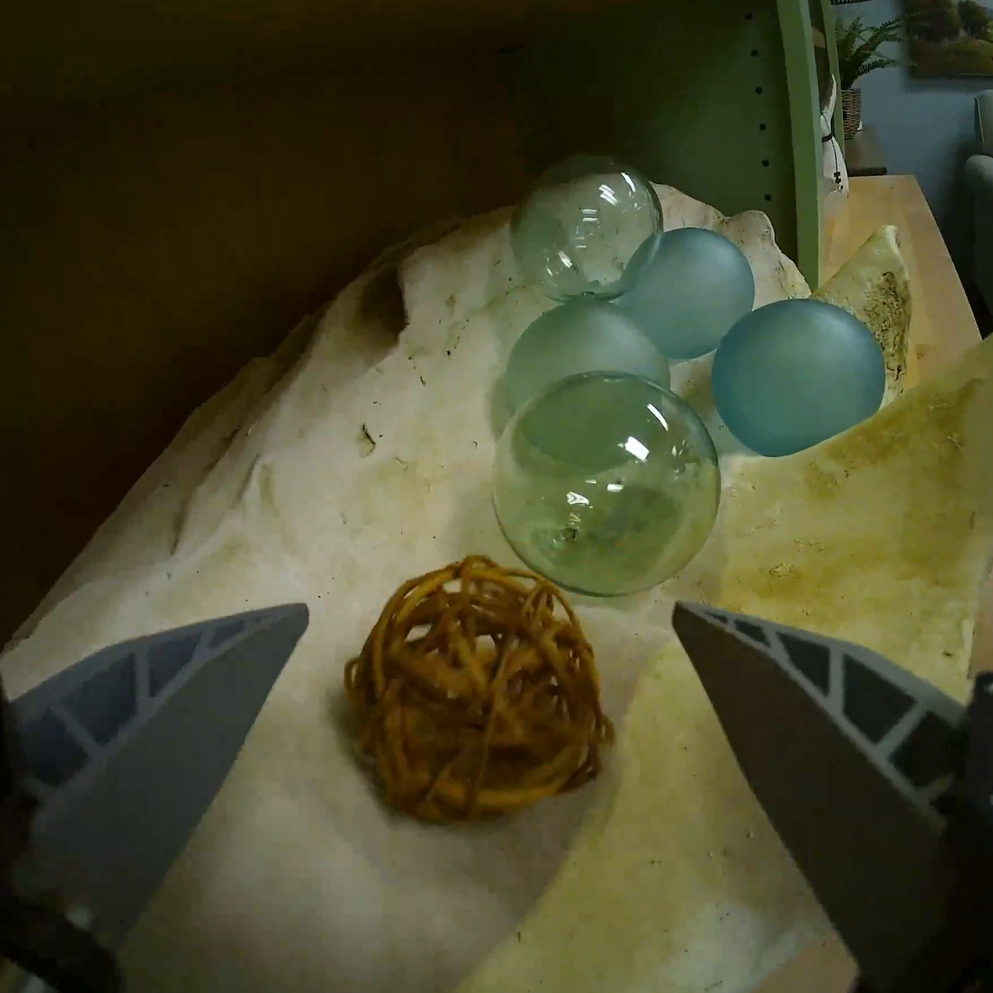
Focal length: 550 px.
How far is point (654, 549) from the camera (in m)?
0.237
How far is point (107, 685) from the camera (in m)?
0.070
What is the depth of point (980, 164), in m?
1.651
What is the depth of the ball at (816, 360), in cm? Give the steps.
Real size ≈ 8.5 cm
Opposite edges: (718, 410), (872, 333)
Size in pixels = √((872 − 718)² + (410 − 333)²) = 172 px
Depth = focal length × real size / size in pixels = 550 × 8.5 / 172 = 27.2 cm
